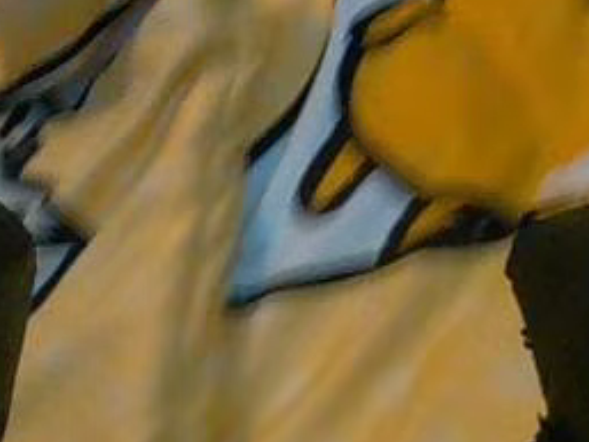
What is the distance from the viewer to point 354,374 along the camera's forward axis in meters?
0.233

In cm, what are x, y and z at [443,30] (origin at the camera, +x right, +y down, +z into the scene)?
(4.6, -5.9, 29.2)

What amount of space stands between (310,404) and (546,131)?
100 mm

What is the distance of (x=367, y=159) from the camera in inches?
10.56

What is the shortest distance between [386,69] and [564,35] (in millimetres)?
53

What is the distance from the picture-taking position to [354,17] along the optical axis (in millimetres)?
305

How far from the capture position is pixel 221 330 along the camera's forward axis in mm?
249

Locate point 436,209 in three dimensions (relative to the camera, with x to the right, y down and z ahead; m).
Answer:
(0.037, -0.003, 0.254)

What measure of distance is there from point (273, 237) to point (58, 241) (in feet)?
0.215

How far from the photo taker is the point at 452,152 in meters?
0.264

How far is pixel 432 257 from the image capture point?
0.246 m

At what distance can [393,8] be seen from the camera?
11.99 inches

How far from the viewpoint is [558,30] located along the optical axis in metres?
0.282

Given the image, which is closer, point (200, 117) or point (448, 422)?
point (448, 422)

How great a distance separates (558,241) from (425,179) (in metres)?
0.161

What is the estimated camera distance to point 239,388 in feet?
0.784

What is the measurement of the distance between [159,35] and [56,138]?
46mm

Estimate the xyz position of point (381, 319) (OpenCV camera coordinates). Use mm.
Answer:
(21, 25, 239)

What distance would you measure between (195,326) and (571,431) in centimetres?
16.4
